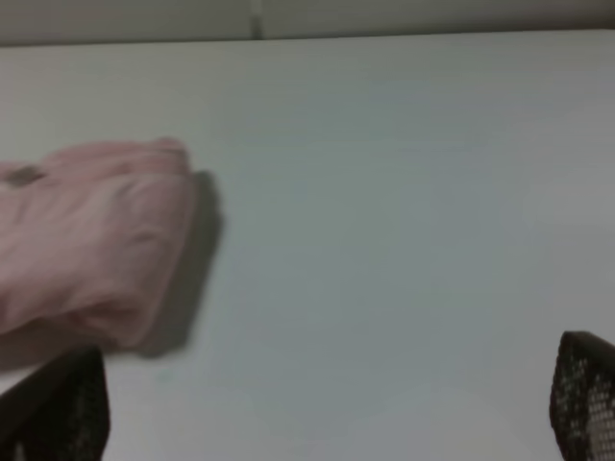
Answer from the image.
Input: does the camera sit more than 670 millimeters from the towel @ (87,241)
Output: no
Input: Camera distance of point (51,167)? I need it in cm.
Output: Around 47.9 centimeters.
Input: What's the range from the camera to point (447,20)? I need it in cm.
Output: Depth: 63.6 centimeters.
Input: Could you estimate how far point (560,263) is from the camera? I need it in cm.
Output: Close to 44.7 centimeters.
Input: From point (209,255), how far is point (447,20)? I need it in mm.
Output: 378 millimeters
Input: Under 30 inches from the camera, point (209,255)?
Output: yes
